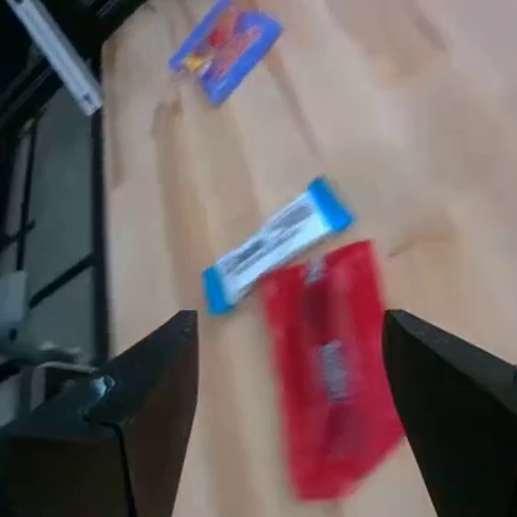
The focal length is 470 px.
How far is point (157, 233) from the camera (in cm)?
33.8
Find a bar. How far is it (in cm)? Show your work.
Pixel: (276, 246)
Endpoints: (204, 296), (337, 198)
Span in pixels = sqrt((337 - 204)^2 + (296 - 198)^2) = 165 px
Actual span ≈ 9.5 cm
Depth = focal length * actual span / span in pixels = 470 * 9.5 / 165 = 27.1 cm
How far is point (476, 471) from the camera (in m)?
0.074
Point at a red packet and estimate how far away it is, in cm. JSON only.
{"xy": [333, 365], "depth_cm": 20.9}
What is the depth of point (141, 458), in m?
0.065
